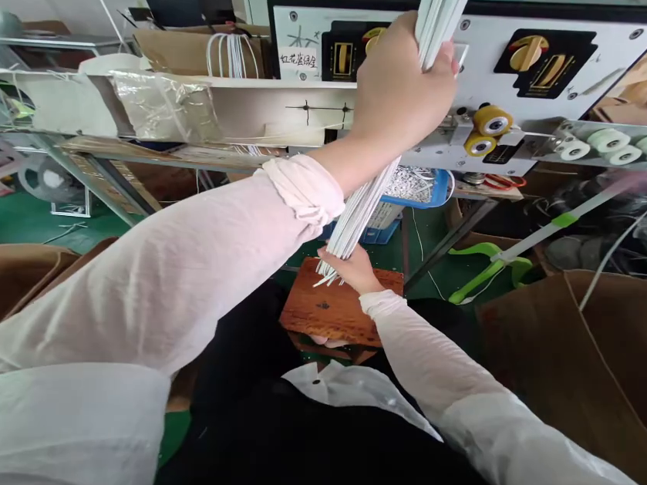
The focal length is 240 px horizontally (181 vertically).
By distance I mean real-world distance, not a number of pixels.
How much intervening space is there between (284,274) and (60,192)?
5.547 ft

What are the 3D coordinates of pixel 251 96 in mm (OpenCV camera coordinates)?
(-113, -303, 369)

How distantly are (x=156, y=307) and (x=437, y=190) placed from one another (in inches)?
18.84

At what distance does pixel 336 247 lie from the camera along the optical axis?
1.293ft

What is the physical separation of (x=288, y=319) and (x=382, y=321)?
0.772ft

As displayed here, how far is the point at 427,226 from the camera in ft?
5.063

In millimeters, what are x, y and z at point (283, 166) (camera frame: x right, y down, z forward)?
(-24, -60, 143)

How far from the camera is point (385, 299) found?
373 mm

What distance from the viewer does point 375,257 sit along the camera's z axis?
1.569m

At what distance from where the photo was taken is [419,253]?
55.22 inches

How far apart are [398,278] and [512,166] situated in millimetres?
388

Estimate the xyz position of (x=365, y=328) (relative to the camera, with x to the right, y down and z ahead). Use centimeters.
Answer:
(9.1, 24.7, 53.9)

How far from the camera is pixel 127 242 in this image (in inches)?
5.24

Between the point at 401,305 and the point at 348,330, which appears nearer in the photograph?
the point at 401,305

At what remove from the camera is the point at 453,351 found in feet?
1.036

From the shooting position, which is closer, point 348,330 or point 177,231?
point 177,231

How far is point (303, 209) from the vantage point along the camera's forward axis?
0.150m

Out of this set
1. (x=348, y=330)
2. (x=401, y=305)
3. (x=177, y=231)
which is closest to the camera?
(x=177, y=231)

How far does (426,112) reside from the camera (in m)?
0.145

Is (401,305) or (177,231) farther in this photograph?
(401,305)

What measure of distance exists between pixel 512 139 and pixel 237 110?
1.345ft

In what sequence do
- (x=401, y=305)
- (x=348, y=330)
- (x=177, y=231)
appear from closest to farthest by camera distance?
(x=177, y=231), (x=401, y=305), (x=348, y=330)

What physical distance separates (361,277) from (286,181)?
0.991 feet
